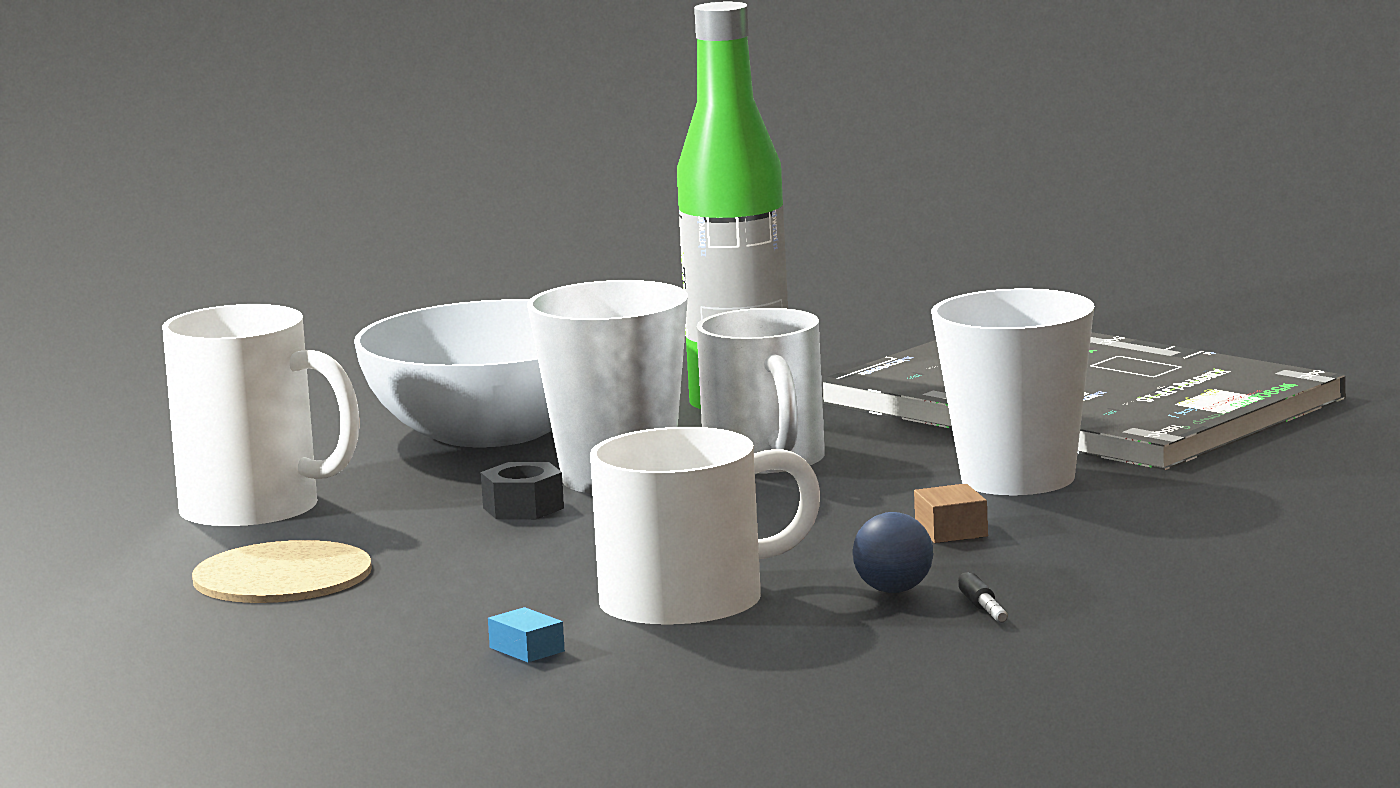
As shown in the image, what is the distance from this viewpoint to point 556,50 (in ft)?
11.435

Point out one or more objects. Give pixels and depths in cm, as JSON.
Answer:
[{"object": "coaster", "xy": [281, 571], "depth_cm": 208.5}, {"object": "mug", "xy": [248, 414], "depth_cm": 216.5}]

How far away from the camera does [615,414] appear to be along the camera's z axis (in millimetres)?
2183

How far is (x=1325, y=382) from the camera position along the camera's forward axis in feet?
7.516

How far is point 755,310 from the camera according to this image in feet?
7.434

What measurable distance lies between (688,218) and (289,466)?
0.961ft

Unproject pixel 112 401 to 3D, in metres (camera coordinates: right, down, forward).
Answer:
(-0.352, 0.004, 2.442)

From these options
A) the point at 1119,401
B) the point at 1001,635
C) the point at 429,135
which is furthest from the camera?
the point at 429,135

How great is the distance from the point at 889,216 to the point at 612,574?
0.862 metres

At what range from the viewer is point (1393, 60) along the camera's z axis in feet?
10.668

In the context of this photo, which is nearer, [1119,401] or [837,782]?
[837,782]

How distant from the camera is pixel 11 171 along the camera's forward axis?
10.212 feet

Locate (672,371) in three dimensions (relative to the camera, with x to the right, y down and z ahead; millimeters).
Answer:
(-15, -12, 2194)

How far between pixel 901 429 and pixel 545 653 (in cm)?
41.0

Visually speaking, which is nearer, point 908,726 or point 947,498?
point 908,726

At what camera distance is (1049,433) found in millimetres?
2150

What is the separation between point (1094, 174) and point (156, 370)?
746mm

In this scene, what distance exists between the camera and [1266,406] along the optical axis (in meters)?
2.252
